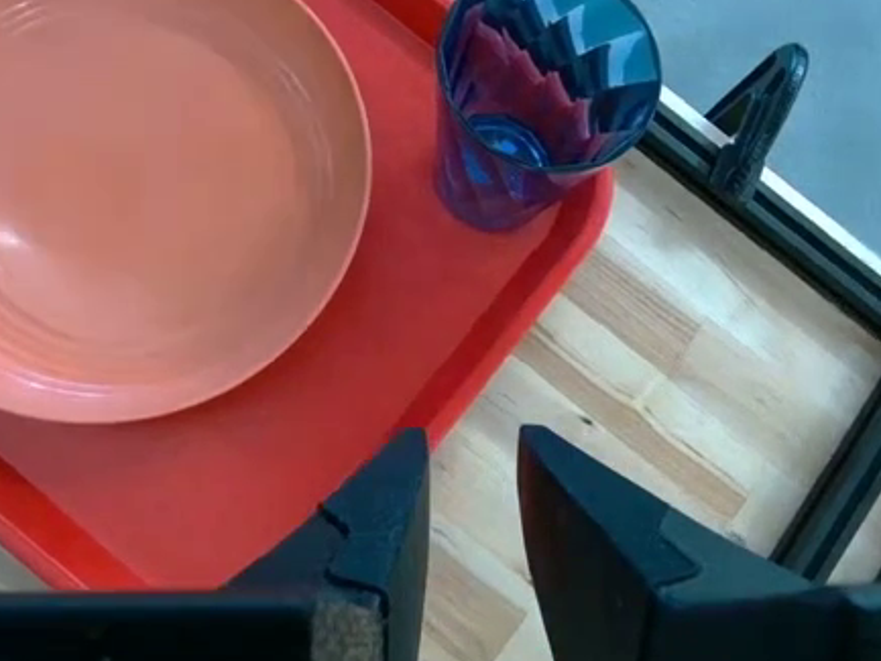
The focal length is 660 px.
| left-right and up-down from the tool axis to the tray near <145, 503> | left by 15 centimetres and down by 13 centimetres |
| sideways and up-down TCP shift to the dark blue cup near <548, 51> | right by 5 centimetres and up by 7 centimetres |
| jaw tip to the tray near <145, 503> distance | 27 centimetres |
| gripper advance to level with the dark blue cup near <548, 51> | 22 centimetres |
